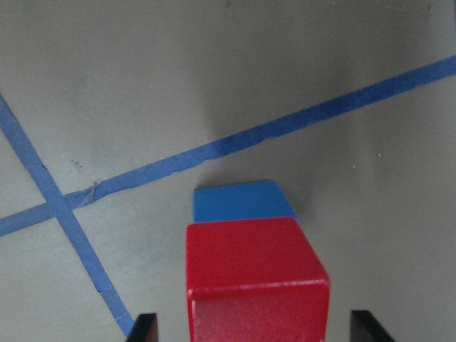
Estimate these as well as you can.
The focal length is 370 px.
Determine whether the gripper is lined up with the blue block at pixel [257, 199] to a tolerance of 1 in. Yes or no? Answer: No
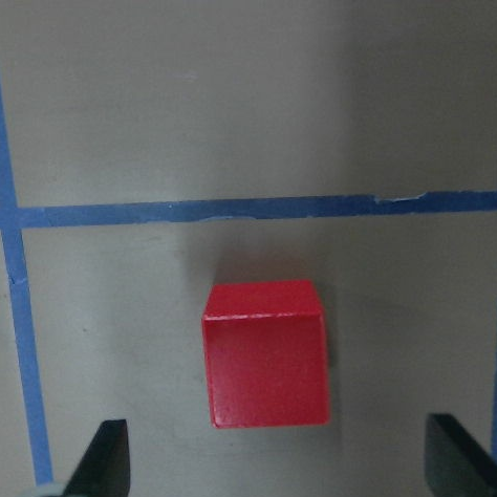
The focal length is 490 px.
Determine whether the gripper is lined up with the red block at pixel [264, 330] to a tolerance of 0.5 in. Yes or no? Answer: No
